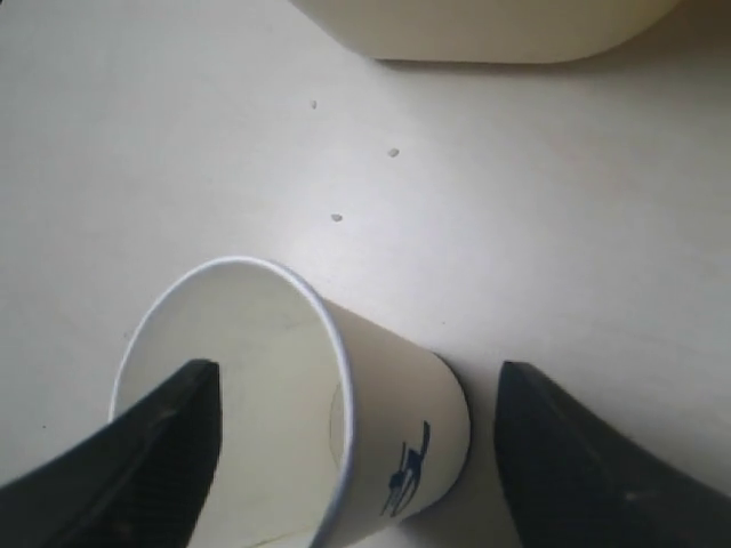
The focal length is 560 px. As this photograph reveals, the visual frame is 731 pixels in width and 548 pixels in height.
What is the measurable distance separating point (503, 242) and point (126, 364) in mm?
122

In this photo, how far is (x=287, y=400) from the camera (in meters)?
0.190

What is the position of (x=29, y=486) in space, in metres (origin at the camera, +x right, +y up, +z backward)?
(-0.042, -0.030, -0.071)

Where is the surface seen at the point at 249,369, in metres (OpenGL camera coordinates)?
(-0.035, -0.037, -0.174)

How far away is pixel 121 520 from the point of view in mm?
73

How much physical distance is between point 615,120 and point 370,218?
9.4 cm

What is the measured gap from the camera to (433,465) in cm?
14.9

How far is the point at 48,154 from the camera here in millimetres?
405

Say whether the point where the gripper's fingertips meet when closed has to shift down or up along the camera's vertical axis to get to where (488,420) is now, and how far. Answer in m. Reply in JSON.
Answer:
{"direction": "down", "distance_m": 0.022}

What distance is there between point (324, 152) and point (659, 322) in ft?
0.495

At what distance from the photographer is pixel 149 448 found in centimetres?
8.3

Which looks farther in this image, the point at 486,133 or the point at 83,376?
the point at 83,376

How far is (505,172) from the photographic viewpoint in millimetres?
199

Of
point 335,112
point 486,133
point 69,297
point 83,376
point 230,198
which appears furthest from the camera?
point 69,297

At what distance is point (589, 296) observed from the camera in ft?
0.561

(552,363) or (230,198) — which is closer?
(552,363)

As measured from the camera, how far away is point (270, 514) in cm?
15.6

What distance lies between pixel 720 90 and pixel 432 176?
0.094 meters

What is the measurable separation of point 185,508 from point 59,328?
0.902 ft

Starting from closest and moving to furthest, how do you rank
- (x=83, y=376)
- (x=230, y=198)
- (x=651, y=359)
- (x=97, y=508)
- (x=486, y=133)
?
(x=97, y=508)
(x=651, y=359)
(x=486, y=133)
(x=230, y=198)
(x=83, y=376)

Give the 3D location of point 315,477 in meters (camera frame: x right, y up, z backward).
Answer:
(-0.016, -0.075, -0.186)

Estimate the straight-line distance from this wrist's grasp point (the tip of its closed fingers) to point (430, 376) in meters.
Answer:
0.045

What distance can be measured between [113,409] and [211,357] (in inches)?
1.14

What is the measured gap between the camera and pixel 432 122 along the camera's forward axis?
22.3cm

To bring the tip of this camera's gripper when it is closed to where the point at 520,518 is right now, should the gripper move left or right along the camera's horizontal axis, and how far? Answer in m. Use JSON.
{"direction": "right", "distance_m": 0.030}

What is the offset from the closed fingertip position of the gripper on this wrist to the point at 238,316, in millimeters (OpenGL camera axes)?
(-36, 13, -41)
